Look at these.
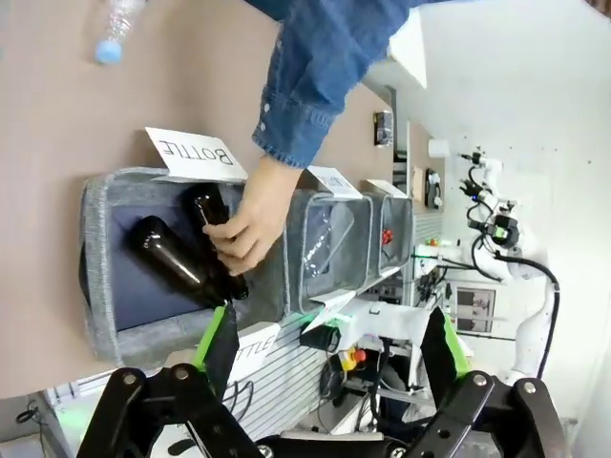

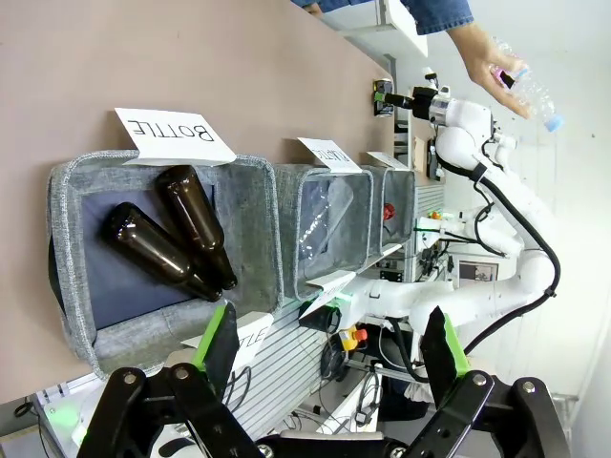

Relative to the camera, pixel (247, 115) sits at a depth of 548 millimetres.
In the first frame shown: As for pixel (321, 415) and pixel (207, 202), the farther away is pixel (321, 415).
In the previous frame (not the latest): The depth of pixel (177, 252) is 422 millimetres.
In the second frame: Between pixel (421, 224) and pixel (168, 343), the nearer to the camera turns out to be pixel (168, 343).
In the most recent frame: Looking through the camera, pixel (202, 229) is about 425 millimetres away.
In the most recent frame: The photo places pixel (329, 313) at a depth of 996 millimetres.
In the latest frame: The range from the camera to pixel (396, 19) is 1121 millimetres.
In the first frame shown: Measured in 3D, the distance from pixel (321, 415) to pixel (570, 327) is 3317 millimetres.
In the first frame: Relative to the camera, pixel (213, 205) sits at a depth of 459 millimetres.
